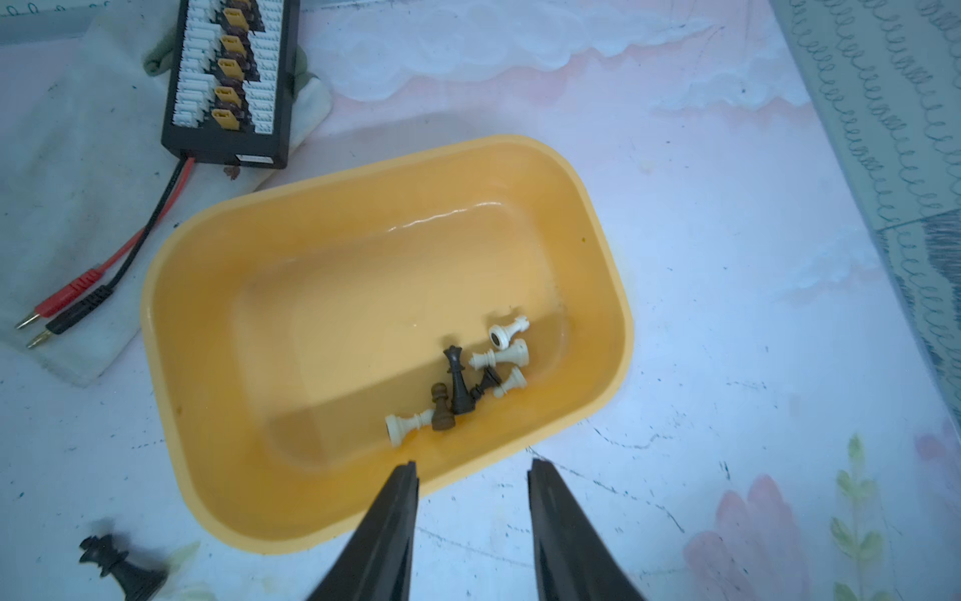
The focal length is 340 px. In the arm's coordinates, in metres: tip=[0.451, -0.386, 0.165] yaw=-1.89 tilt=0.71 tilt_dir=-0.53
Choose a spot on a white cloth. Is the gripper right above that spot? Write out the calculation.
White cloth: pixel (85, 159)
Where the gripper would land: (440, 422)
Gap right in the image ≈ -0.222 m
Gap up in the image ≈ 0.149 m
Image right, in the arm's axes = (cos(yaw), sin(yaw)) = (cos(-1.89), sin(-1.89)) = (-0.314, -0.949)
Image up, in the arm's axes = (-sin(yaw), cos(yaw)) = (0.949, -0.314)
Move = gap right × image right + gap up × image up = -0.222 × (-0.314, -0.949) + 0.149 × (0.949, -0.314) = (0.211, 0.164) m
Target = tip + move = (0.451, -0.386) + (0.211, 0.164) = (0.662, -0.222) m
Length of the move = √(0.211² + 0.164²) = 0.267 m
Lined up (within 0.02 m)? 0.267 ≥ 0.02, so no
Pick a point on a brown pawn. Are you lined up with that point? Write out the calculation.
Brown pawn: pixel (442, 422)
Where the gripper would land: (440, 422)
Gap right in the image ≈ 0.002 m
Gap up in the image ≈ 0.000 m
Image right, in the arm's axes = (cos(yaw), sin(yaw)) = (cos(-1.89), sin(-1.89)) = (-0.314, -0.949)
Image up, in the arm's axes = (-sin(yaw), cos(yaw)) = (0.949, -0.314)
Move = gap right × image right + gap up × image up = 0.002 × (-0.314, -0.949) + 0.000 × (0.949, -0.314) = (-0.001, -0.002) m
Target = tip + move = (0.451, -0.386) + (-0.001, -0.002) = (0.450, -0.388) m
Length of the move = √((-0.001)² + (-0.002)²) = 0.002 m
Lined up (within 0.02 m)? 0.002 < 0.02, so yes
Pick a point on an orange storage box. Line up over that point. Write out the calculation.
Orange storage box: pixel (315, 289)
Where the gripper would land: (440, 422)
Gap right in the image ≈ -0.086 m
Gap up in the image ≈ 0.081 m
Image right, in the arm's axes = (cos(yaw), sin(yaw)) = (cos(-1.89), sin(-1.89)) = (-0.314, -0.949)
Image up, in the arm's axes = (-sin(yaw), cos(yaw)) = (0.949, -0.314)
Move = gap right × image right + gap up × image up = -0.086 × (-0.314, -0.949) + 0.081 × (0.949, -0.314) = (0.104, 0.056) m
Target = tip + move = (0.451, -0.386) + (0.104, 0.056) = (0.555, -0.330) m
Length of the move = √(0.104² + 0.056²) = 0.118 m
Lined up already (within 0.02 m)? 0.118 ≥ 0.02, so no
